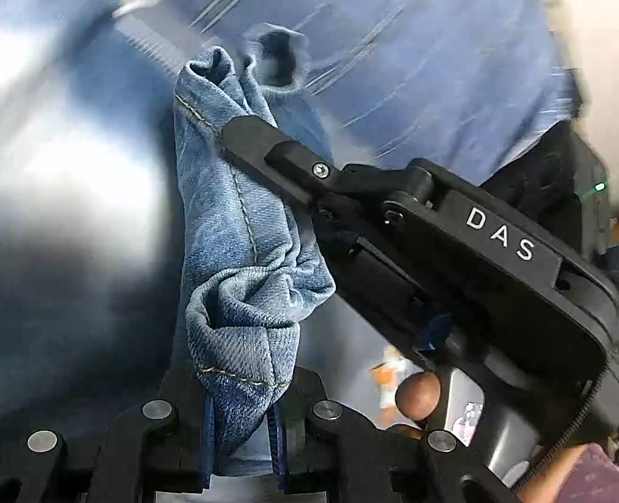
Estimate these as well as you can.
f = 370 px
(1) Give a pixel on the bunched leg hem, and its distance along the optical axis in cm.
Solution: x=244, y=340, 9 cm
